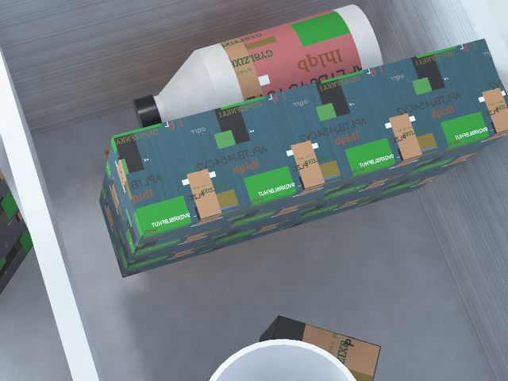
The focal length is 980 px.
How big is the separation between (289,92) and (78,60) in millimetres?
213

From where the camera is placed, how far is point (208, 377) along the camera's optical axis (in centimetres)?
72.7

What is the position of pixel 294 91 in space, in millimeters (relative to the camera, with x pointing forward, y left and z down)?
(535, -22, -54)

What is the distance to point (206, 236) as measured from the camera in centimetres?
58.7

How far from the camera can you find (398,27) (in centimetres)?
71.3

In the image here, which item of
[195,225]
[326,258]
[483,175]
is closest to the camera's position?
[195,225]

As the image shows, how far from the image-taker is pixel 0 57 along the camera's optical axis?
56.1 centimetres

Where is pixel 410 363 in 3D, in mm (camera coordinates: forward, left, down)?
(743, -119, 131)

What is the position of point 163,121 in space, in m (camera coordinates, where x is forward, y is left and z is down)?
(0.649, 0.060, -0.046)

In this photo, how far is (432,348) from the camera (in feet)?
2.45

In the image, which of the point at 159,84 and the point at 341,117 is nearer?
the point at 341,117

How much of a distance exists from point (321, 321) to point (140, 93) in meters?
0.23

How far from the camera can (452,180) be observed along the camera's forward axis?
702mm

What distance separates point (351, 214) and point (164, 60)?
0.625 feet

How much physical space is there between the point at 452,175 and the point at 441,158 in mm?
119

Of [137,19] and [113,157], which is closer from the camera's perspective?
[113,157]

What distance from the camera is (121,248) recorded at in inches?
24.00

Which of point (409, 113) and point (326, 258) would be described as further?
point (326, 258)

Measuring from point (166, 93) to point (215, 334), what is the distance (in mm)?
196

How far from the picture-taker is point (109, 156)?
540 mm

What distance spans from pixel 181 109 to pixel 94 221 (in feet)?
0.52

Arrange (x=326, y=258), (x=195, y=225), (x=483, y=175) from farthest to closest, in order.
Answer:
(x=326, y=258)
(x=483, y=175)
(x=195, y=225)

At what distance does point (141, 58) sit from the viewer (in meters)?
0.72
